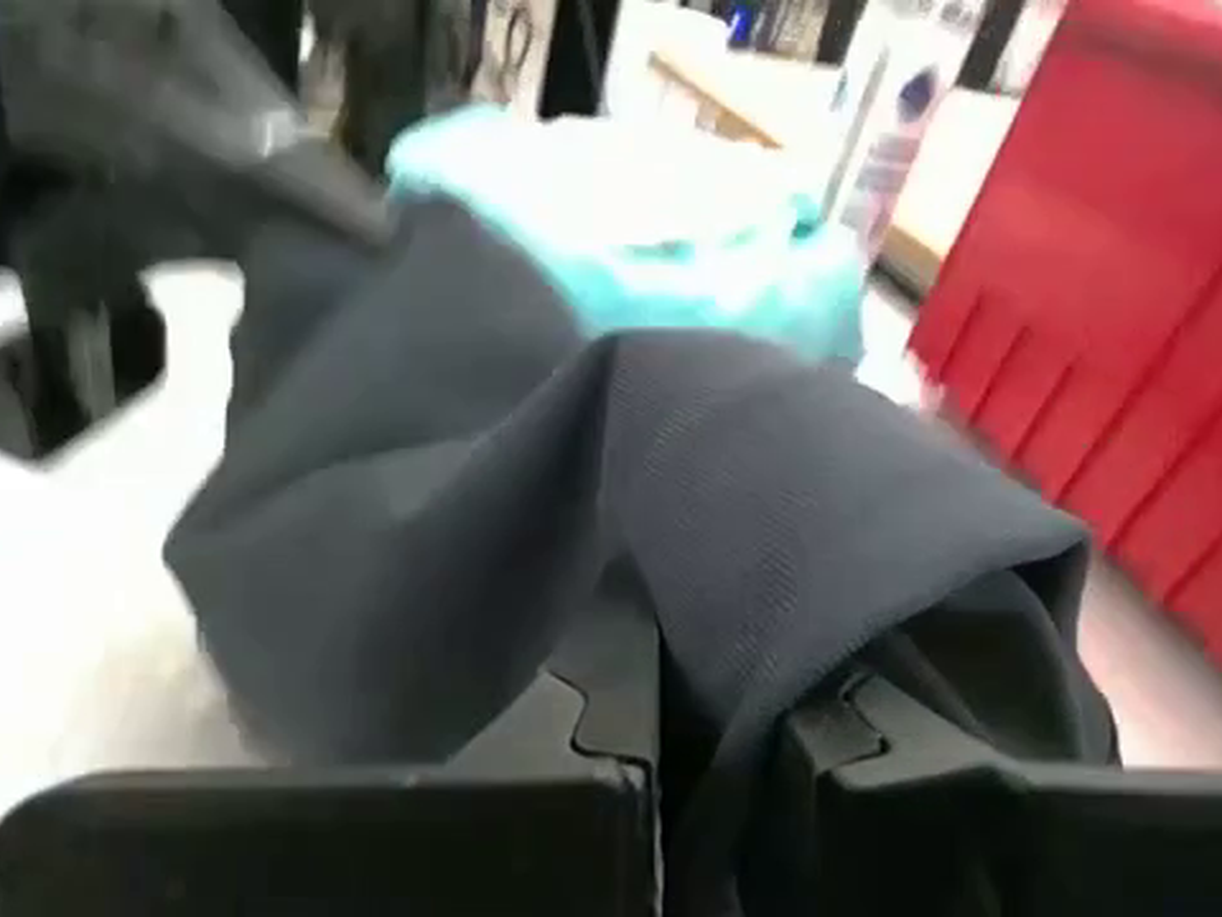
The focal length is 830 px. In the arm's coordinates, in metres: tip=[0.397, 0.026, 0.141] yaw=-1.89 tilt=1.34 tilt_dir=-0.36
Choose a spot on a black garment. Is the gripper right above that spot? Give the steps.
Black garment: pixel (619, 510)
Where the gripper would land: (678, 603)
Gap right in the image ≈ -0.010 m
Gap up in the image ≈ -0.003 m
Image right, in the arm's axes = (cos(yaw), sin(yaw)) = (cos(-1.89), sin(-1.89)) = (-0.314, -0.949)
Image up, in the arm's axes = (-sin(yaw), cos(yaw)) = (0.949, -0.314)
Move = gap right × image right + gap up × image up = -0.010 × (-0.314, -0.949) + (-0.003) × (0.949, -0.314) = (0.000, 0.010) m
Goal = tip + move = (0.397, 0.026) + (0.000, 0.010) = (0.397, 0.036) m
Distance to move = √(0.000² + 0.010²) = 0.010 m
Lined up (within 0.02 m)? 0.010 < 0.02, so yes
